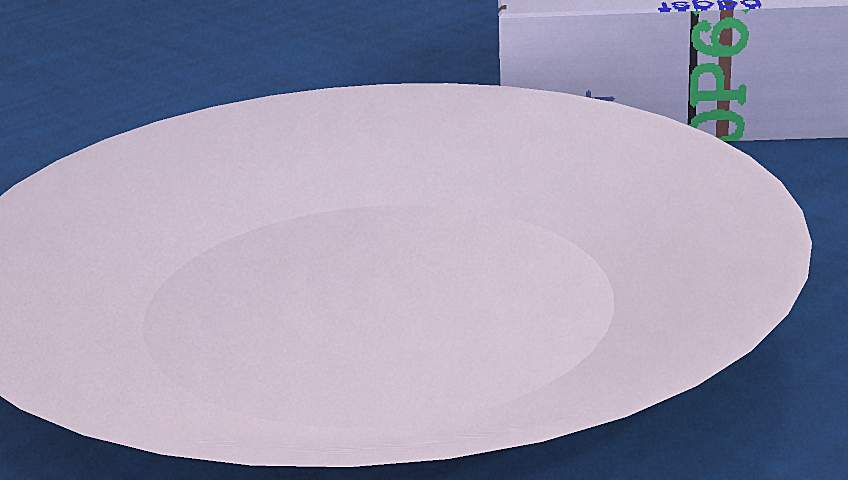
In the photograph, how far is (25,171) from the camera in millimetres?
377

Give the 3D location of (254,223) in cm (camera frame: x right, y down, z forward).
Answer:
(-3.7, -0.4, 33.1)

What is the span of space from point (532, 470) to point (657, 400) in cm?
3.0

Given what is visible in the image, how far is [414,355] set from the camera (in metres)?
0.277

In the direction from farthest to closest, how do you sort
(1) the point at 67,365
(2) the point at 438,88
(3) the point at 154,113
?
(3) the point at 154,113 > (2) the point at 438,88 > (1) the point at 67,365

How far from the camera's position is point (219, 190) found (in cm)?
33.5

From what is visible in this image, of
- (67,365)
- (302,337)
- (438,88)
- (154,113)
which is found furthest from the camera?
(154,113)

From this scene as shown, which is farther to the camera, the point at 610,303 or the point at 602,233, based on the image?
the point at 602,233

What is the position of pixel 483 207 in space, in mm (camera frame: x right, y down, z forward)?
(13, -7, 333)

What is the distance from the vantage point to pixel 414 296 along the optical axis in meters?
0.298

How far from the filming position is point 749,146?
369 millimetres

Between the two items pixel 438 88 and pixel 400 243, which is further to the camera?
pixel 438 88

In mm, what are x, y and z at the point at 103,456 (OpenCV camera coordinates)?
(-54, 37, 259)

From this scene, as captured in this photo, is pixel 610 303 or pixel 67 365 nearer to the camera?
pixel 67 365

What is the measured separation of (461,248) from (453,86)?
0.188 feet

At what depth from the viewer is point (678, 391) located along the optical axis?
0.231 metres

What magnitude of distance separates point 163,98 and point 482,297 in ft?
0.519

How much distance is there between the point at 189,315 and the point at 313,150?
66 millimetres

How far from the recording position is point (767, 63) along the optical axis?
0.362 m

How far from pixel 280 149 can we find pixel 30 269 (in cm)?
7.4

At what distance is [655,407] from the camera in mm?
264

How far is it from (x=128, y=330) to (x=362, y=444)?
0.074 meters

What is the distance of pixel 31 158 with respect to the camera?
385mm
